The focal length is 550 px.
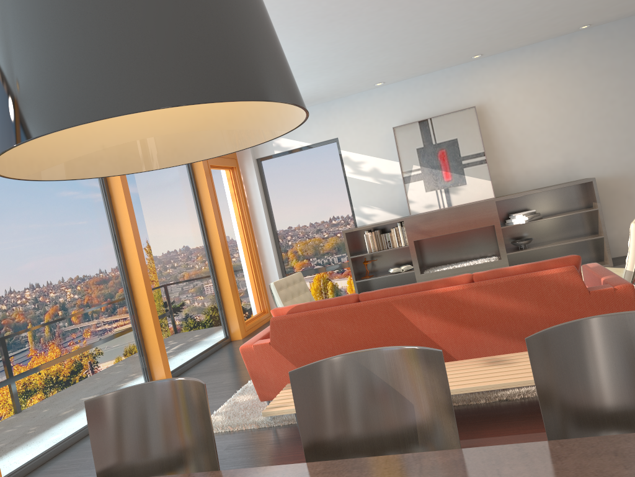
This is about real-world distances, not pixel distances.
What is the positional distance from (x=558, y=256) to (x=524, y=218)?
3.05 feet

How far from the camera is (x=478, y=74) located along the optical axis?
26.0 feet

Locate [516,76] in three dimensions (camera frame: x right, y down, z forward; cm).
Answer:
(282, -223, 778)

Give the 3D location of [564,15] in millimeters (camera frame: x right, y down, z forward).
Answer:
(2961, -2606, 6589)

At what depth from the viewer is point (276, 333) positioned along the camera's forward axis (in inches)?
152

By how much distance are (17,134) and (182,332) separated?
6110 millimetres

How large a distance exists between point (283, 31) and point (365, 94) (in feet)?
11.5

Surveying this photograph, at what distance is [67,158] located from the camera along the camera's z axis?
1165 millimetres

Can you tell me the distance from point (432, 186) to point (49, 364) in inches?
213

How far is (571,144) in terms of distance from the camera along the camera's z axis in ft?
25.2

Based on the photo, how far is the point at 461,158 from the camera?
7832 millimetres

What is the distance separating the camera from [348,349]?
12.3ft

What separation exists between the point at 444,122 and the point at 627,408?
6.83 meters

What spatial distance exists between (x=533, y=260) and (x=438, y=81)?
9.61ft

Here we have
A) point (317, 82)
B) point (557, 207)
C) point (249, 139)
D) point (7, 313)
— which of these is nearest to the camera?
point (249, 139)

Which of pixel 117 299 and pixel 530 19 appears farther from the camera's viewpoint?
pixel 530 19

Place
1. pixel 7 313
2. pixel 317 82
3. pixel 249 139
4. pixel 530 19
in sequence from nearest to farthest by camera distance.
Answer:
pixel 249 139 < pixel 7 313 < pixel 530 19 < pixel 317 82

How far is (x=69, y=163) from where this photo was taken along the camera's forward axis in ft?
3.84

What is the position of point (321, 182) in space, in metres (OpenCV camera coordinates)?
(0.06, -0.82, 8.74)

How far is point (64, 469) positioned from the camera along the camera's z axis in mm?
4082

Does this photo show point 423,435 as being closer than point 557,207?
Yes

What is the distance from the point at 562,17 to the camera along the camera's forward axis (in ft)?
21.7

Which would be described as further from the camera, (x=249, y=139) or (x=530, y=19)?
(x=530, y=19)
